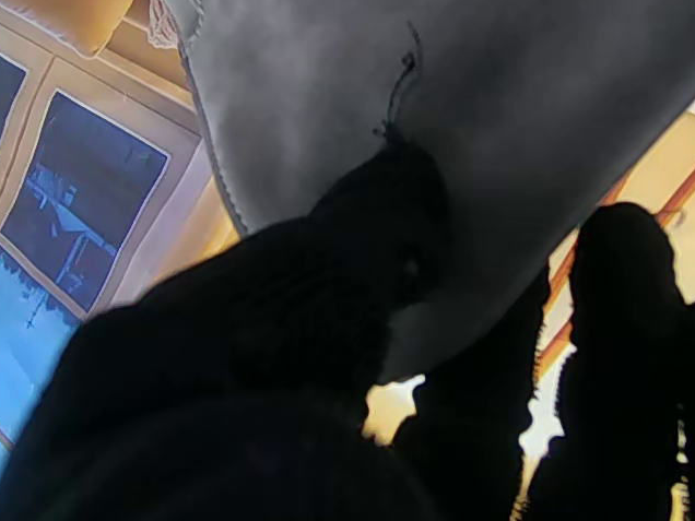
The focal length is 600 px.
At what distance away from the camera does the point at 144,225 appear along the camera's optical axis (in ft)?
2.356

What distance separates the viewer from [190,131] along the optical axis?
0.704 meters

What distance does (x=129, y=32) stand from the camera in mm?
769

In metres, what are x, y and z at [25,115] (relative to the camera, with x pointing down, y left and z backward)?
(-0.197, 0.431, -0.838)

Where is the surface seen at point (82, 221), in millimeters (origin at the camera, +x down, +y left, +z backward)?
(-49, 324, -766)

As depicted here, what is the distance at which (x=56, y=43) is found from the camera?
0.823 meters

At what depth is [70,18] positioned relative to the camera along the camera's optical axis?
0.817 m

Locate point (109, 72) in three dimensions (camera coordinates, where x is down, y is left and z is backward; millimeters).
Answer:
(-237, 296, -772)

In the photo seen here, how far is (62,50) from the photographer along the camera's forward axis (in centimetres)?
81.5

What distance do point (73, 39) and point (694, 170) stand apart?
760mm

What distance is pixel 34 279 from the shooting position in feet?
2.600

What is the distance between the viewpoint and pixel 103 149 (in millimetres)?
765

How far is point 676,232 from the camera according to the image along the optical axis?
48.3 cm
